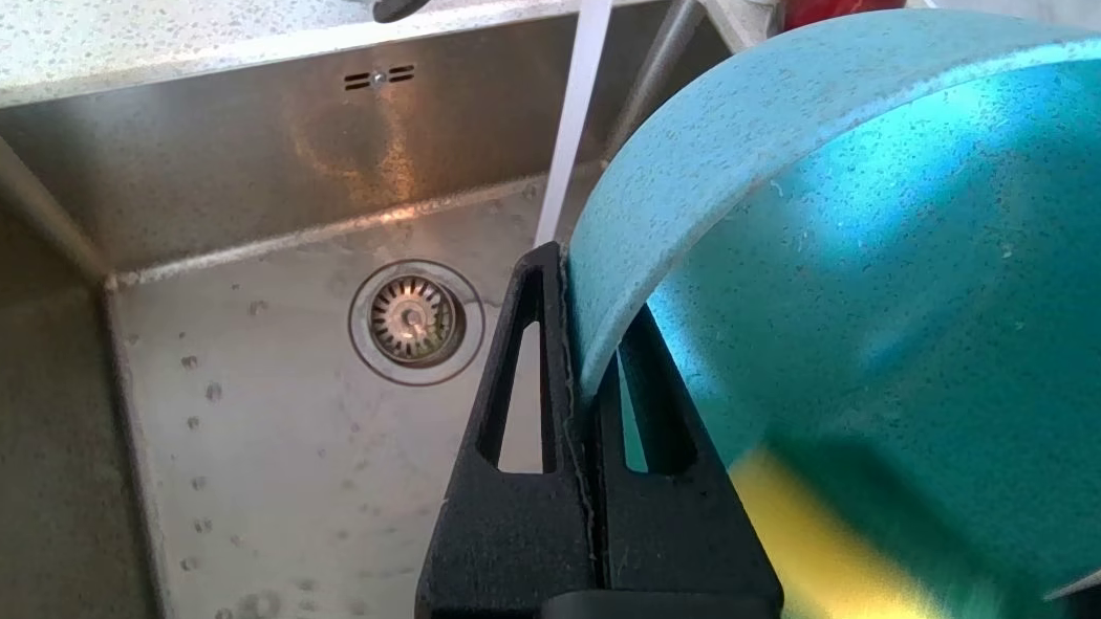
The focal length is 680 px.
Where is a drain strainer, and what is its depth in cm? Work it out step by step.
Location: (416, 312)
Opposite edges: (349, 322), (482, 322)
Apparent span = 482 - 349 = 133 px
True span ≈ 11.3 cm
Distance = focal length × true span / apparent span = 680 × 11.3 / 133 = 57.8 cm
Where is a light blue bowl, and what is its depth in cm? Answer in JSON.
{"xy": [878, 213], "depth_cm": 14.4}
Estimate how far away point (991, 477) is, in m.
0.135
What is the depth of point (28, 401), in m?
0.360
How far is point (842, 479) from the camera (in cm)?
14.9
